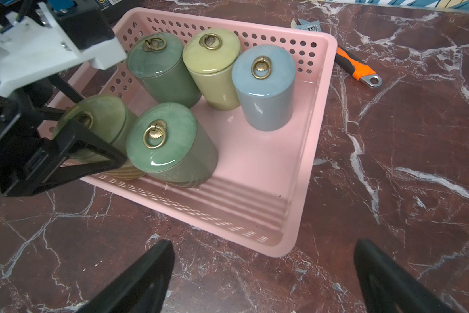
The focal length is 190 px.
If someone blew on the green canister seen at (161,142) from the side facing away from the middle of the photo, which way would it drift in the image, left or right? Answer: right
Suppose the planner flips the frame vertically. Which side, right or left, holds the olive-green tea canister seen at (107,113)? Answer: left
